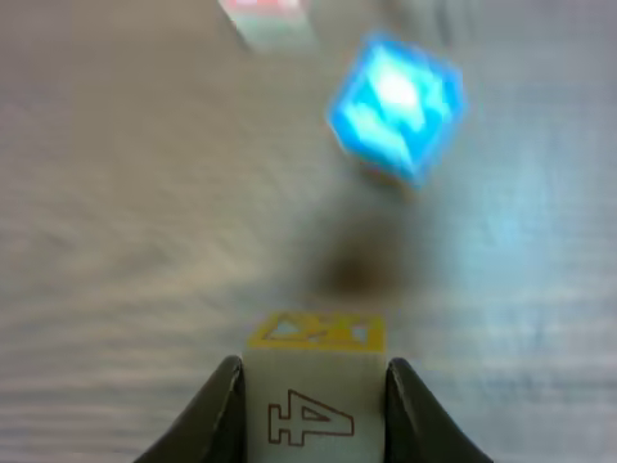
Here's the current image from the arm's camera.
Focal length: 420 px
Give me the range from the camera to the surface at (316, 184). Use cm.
15.6 centimeters

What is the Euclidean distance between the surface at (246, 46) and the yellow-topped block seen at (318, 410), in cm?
14.0 centimeters

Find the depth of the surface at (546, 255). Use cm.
13.8 centimeters

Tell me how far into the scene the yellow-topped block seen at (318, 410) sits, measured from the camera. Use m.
0.084 meters

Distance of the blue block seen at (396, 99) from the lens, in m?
0.119 meters

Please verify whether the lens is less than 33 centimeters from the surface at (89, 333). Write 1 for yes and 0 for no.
1

